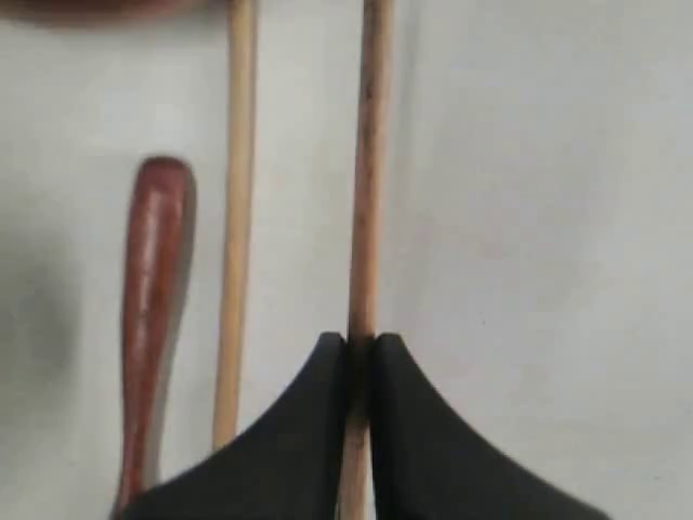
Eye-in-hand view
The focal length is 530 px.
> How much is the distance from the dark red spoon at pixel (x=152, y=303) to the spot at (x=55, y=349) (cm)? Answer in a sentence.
The straight-line distance between the dark red spoon at pixel (x=152, y=303) and the spot at (x=55, y=349) is 4.2 cm.
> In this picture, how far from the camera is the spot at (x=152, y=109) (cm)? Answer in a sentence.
The distance between the lens and the spot at (x=152, y=109) is 15.3 cm.
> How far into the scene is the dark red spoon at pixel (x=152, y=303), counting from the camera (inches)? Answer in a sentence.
The dark red spoon at pixel (x=152, y=303) has a depth from the camera of 6.1 in.
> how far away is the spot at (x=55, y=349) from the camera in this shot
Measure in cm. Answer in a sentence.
Along the camera's viewing axis, the spot at (x=55, y=349) is 17.1 cm out.
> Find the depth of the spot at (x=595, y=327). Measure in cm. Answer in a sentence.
From the lens, the spot at (x=595, y=327) is about 17.4 cm away.
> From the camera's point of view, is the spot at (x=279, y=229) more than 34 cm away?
nope
